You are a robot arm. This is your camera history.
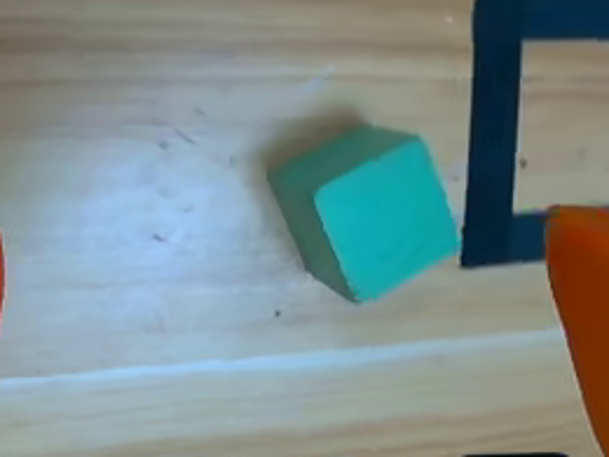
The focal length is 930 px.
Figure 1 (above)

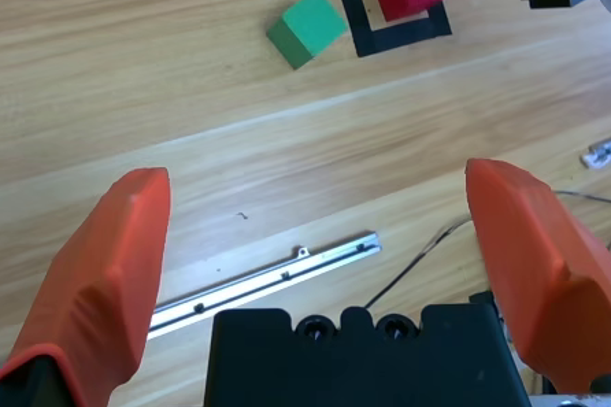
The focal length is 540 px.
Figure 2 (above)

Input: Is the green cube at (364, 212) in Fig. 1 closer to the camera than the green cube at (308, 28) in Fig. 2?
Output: yes
